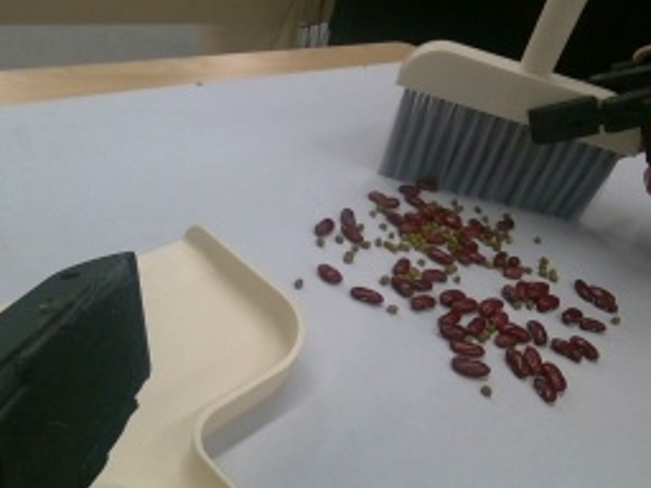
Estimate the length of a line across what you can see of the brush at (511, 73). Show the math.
Physical span ≈ 12.5 cm
Opposite edges: (412, 54), (612, 93)
Apparent span = √((612 − 412)² + (93 − 54)²) = 204 px
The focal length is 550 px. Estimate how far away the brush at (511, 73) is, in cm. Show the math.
Depth = focal length × physical span / apparent span = 550 × 12.5 / 204 = 33.7 cm
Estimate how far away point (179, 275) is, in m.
0.261
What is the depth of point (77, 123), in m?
0.359
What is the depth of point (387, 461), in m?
0.211
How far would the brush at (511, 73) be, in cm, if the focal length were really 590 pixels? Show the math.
Depth = focal length × physical span / apparent span = 590 × 12.5 / 204 = 36.2 cm
